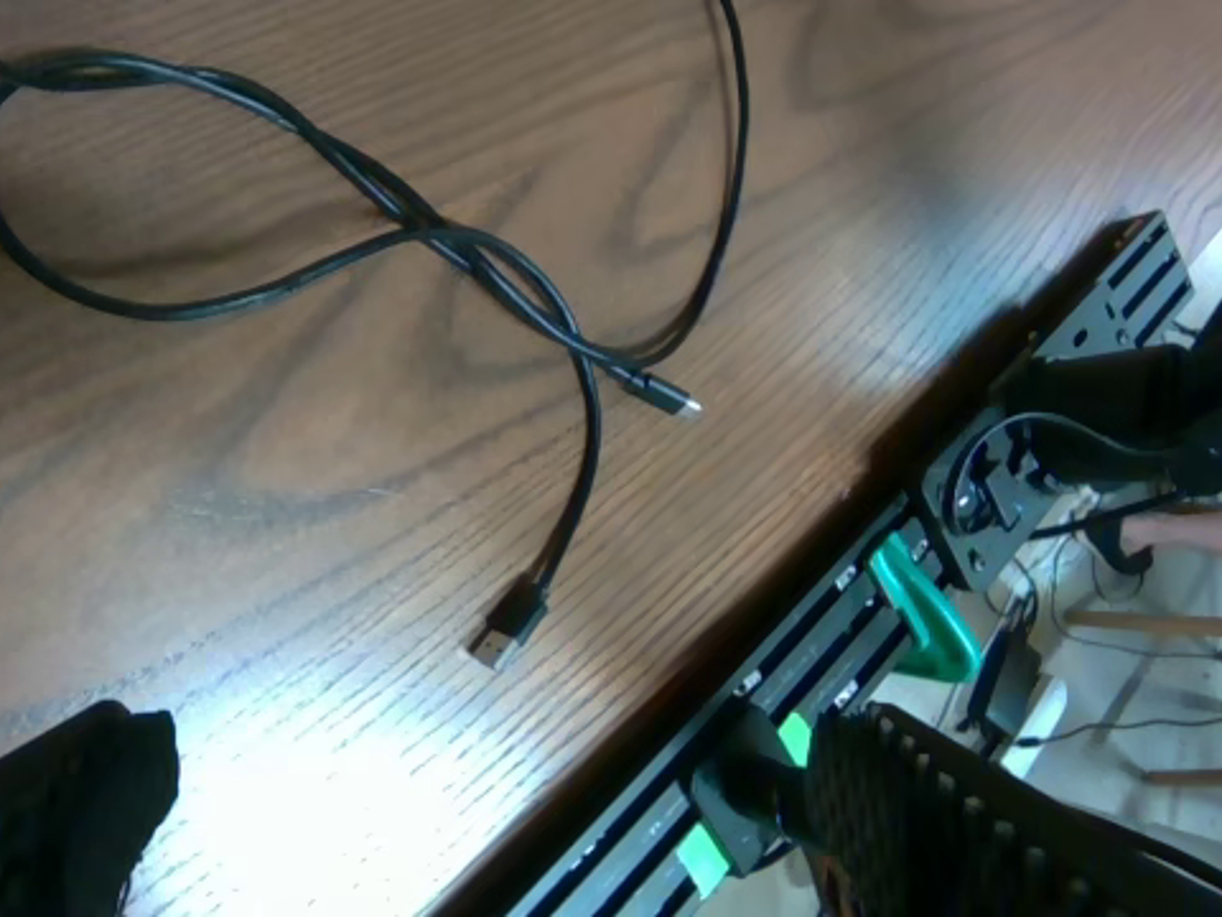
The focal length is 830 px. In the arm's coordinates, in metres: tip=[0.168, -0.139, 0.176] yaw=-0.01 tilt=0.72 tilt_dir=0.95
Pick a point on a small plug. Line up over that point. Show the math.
Small plug: at (523, 607)
Where the gripper would land: (226, 623)
Gap right in the picture ≈ 0.105 m
Gap up in the picture ≈ 0.004 m
Picture right, in the arm's axes = (cos(yaw), sin(yaw)) = (cos(-0.01), sin(-0.01)) = (1.000, -0.010)
Picture up, in the arm's axes = (-sin(yaw), cos(yaw)) = (0.010, 1.000)
Move = gap right · picture right + gap up · picture up = 0.105 · (1.000, -0.010) + 0.004 · (0.010, 1.000) = (0.105, 0.003) m
Target = tip + move = (0.168, -0.139) + (0.105, 0.003) = (0.273, -0.136) m
Length of the move = √(0.105² + 0.003²) = 0.105 m
Already lined up (within 0.02 m)? 0.105 ≥ 0.02, so no
